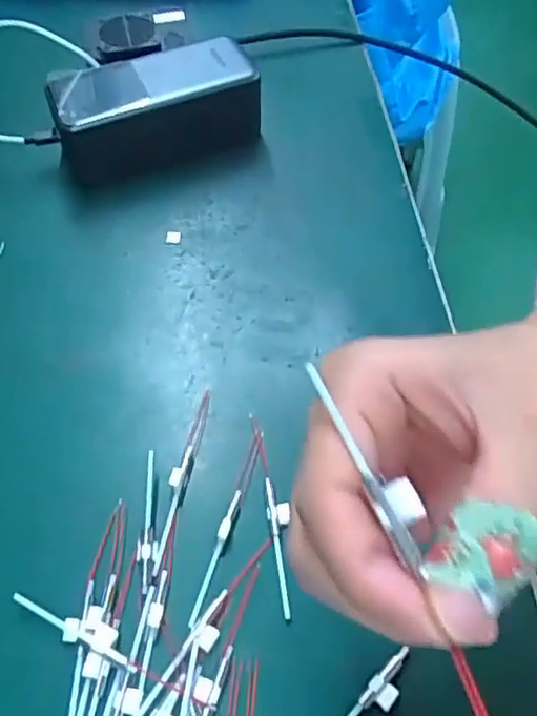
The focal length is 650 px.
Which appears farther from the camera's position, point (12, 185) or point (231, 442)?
point (12, 185)

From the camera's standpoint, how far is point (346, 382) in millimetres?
176

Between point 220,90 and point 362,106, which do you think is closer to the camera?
point 220,90

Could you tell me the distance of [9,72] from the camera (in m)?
0.42

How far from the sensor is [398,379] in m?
0.17

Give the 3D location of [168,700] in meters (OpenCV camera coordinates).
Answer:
(-0.039, 0.133, 0.265)

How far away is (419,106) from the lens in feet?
2.85

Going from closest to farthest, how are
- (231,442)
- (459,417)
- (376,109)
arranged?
(459,417), (231,442), (376,109)

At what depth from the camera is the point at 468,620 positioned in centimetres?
14.3

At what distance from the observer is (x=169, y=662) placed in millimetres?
270

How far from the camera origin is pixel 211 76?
0.39 meters

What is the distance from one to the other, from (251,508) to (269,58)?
335mm

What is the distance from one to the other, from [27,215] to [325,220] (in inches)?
7.39

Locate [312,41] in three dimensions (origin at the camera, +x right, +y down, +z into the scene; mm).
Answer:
(34, -244, 484)

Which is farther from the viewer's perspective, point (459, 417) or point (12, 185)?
point (12, 185)

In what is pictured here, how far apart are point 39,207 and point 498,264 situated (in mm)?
1134

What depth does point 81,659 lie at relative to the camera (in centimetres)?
26.9

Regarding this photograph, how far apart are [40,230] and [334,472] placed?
0.30 meters

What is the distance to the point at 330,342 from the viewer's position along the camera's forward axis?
14.03 inches

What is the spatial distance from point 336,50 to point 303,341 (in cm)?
26.6

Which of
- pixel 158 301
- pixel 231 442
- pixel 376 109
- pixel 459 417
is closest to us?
pixel 459 417

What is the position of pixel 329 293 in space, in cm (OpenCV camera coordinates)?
(3.5, -3.7, 37.5)

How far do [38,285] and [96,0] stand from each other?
0.31 m
